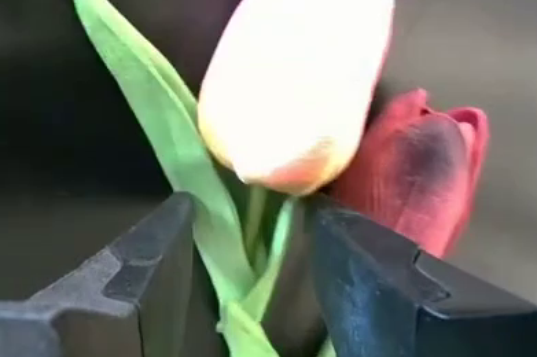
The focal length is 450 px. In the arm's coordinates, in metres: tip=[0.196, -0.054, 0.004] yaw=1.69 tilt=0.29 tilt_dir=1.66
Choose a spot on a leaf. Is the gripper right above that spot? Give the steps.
Leaf: at (235, 253)
Where the gripper would land: (251, 211)
Gap right in the picture ≈ -0.007 m
Gap up in the picture ≈ -0.007 m
Picture right, in the arm's axes = (cos(yaw), sin(yaw)) = (cos(1.69), sin(1.69)) = (-0.119, 0.993)
Picture up, in the arm's axes = (-sin(yaw), cos(yaw)) = (-0.993, -0.119)
Move = gap right × picture right + gap up × picture up = -0.007 × (-0.119, 0.993) + (-0.007) × (-0.993, -0.119) = (0.008, -0.006) m
New position = tip + move = (0.196, -0.054) + (0.008, -0.006) = (0.204, -0.060) m
Length of the move = √(0.008² + (-0.006)²) = 0.010 m
Lined up (within 0.02 m)? 0.010 < 0.02, so yes
